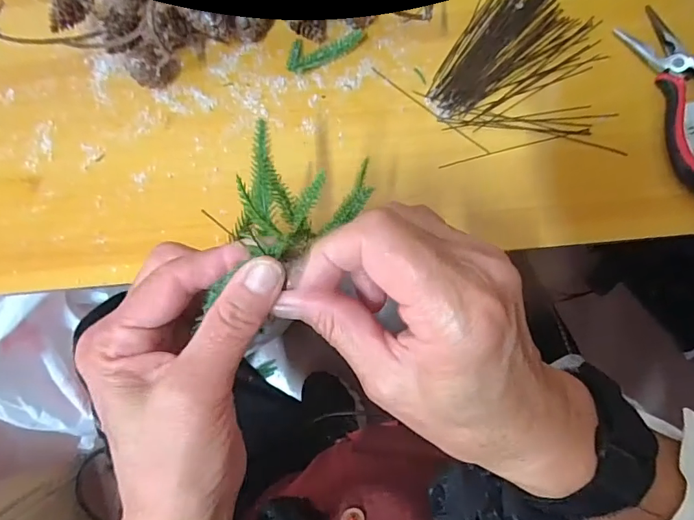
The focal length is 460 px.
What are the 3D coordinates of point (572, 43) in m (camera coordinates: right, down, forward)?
(0.152, -0.146, 0.308)

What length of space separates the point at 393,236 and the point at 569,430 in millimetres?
109

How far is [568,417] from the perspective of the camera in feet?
0.601

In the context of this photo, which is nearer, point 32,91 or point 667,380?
point 32,91

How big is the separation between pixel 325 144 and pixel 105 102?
0.163 m

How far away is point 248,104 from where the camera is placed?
0.320m

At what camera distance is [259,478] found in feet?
1.435

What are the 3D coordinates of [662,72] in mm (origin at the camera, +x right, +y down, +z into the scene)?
(206, -123, 298)

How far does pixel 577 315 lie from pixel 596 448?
2.127 ft

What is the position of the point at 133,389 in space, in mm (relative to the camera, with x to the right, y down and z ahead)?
(-81, 49, 173)

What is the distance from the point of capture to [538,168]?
30.2cm

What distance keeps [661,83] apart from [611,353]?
0.572m

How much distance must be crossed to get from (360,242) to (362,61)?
21.2cm

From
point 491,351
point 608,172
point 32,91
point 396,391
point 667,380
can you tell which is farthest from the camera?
point 667,380

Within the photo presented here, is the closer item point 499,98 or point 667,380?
point 499,98

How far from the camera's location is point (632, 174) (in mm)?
298

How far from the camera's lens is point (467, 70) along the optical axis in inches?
12.28

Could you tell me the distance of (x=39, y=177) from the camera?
0.327m

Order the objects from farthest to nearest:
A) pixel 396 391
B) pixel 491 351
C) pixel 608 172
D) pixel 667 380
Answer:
1. pixel 667 380
2. pixel 608 172
3. pixel 396 391
4. pixel 491 351

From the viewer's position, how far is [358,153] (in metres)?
0.311

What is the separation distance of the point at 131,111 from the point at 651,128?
35.4 centimetres

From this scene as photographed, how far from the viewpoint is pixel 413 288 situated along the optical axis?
147 mm

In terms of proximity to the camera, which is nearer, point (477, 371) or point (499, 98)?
point (477, 371)
